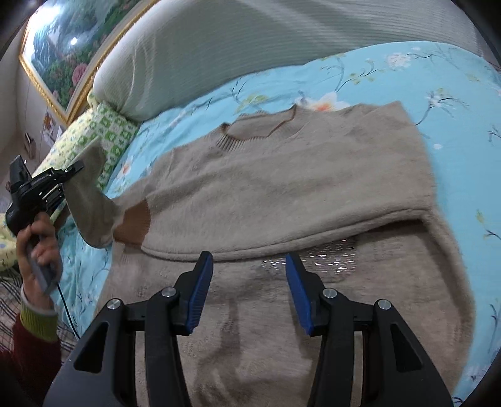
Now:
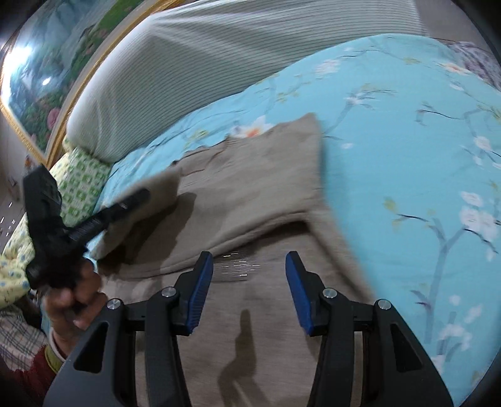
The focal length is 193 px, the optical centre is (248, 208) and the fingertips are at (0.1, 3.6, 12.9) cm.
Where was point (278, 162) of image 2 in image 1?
[369, 146]
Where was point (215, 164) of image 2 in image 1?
[283, 133]
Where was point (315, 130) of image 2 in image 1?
[408, 121]
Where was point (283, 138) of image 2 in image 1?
[371, 121]
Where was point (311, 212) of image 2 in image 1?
[432, 212]
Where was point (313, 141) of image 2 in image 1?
[413, 131]
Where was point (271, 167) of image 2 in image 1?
[360, 150]
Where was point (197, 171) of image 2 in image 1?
[259, 137]
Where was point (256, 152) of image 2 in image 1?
[332, 129]
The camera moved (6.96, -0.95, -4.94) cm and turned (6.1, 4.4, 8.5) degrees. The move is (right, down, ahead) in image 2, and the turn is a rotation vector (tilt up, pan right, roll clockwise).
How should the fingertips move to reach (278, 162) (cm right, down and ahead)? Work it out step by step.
In image 1: (369, 146)
Lens distortion: too large to triangulate
Depth ≈ 22.3 cm
Right of the camera ≈ 3.6 cm
Down from the camera ≈ -5.4 cm
From the fingertips = (right, down, depth) - fingertips = (3.6, -5.4, 22.3) - (0.1, 3.6, 12.9) = (3.5, -9.0, 9.4) cm
Between the fingers? no
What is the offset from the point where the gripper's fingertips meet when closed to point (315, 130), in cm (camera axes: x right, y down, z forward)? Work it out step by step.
In image 1: (408, 121)
Lens distortion: too large to triangulate
Depth ≈ 22.1 cm
Right of the camera ≈ 8.5 cm
Down from the camera ≈ -9.9 cm
From the fingertips = (right, down, depth) - fingertips = (8.5, -9.9, 22.1) - (0.1, 3.6, 12.9) = (8.4, -13.5, 9.2) cm
Between the fingers? no
